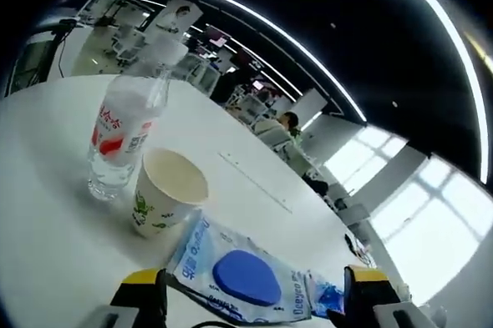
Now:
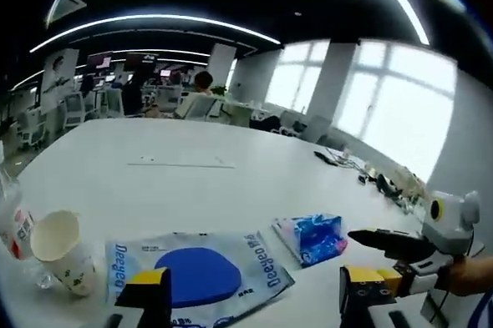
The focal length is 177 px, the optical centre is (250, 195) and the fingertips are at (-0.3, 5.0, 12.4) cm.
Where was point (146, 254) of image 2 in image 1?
[222, 241]
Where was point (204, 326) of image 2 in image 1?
[244, 318]
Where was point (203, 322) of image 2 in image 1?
[244, 315]
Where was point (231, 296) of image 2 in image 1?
[269, 306]
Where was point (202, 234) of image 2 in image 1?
[265, 251]
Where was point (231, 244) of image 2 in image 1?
[281, 271]
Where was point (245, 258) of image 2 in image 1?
[286, 285]
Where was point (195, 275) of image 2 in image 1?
[252, 277]
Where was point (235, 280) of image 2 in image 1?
[275, 297]
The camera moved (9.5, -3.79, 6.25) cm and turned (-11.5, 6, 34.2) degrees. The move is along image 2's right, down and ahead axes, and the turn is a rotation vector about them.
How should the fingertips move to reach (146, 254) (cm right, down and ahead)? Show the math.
In image 1: (222, 241)
Lens distortion: too large to triangulate
Depth ≈ 18.4 cm
Right of the camera ≈ -13.0 cm
Down from the camera ≈ 7.4 cm
Offset = (right, down, depth) - fingertips = (-13.0, 7.4, 18.4) - (-0.3, 5.0, 12.4) = (-12.7, 2.4, 6.0) cm
If I closed now, would that point be between the fingertips? no
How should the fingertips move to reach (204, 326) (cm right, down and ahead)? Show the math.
In image 1: (244, 318)
Lens distortion: too large to triangulate
Depth ≈ 13.9 cm
Right of the camera ≈ -4.7 cm
Down from the camera ≈ 13.3 cm
Offset = (right, down, depth) - fingertips = (-4.7, 13.3, 13.9) - (-0.3, 5.0, 12.4) = (-4.4, 8.3, 1.5) cm
If I closed now, would that point be between the fingertips? no
